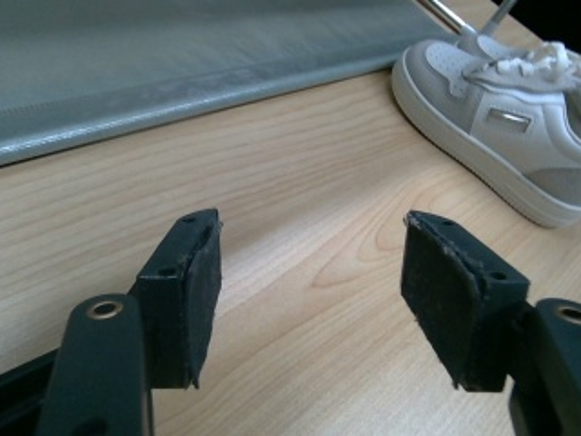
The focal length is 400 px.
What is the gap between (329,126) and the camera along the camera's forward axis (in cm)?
25.1

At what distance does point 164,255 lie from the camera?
7.6cm

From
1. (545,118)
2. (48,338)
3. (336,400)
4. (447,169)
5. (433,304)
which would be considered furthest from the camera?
(447,169)

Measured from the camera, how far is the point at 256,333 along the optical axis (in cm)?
15.9

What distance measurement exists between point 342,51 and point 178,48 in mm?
130

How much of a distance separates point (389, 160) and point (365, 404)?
0.488 ft

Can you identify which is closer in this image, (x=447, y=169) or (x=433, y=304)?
(x=433, y=304)

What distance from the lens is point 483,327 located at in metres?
0.072

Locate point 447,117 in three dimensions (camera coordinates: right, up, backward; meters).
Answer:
(0.103, 0.066, -0.263)

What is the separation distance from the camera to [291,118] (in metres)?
0.242

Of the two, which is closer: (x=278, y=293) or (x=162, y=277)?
(x=162, y=277)

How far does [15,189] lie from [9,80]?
63 millimetres

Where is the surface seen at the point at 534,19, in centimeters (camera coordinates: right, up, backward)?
(34.7, 28.3, -57.2)

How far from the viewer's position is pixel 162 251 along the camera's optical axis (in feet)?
0.255

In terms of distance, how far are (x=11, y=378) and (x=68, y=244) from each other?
0.339 ft

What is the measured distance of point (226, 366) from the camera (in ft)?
0.483

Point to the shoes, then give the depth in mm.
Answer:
(514, 128), 243 mm

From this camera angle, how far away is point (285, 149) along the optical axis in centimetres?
22.5
